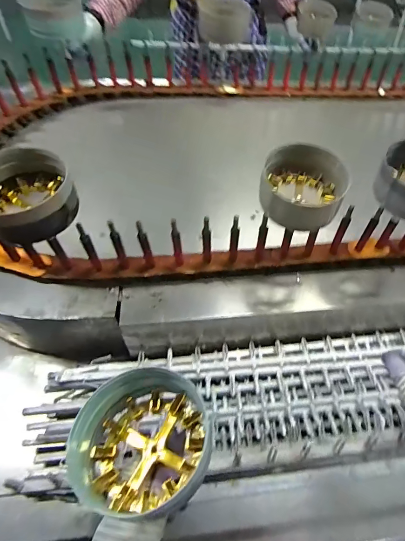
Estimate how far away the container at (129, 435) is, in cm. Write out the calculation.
Edge pixels: (141, 367), (140, 521)
Actual size ≈ 16.9 cm
Size in pixels = sqrt((141 - 140)^2 + (521 - 367)^2) = 154 px
Focal length ≈ 360 px
Depth = focal length * actual size / size in pixels = 360 * 16.9 / 154 = 39.5 cm
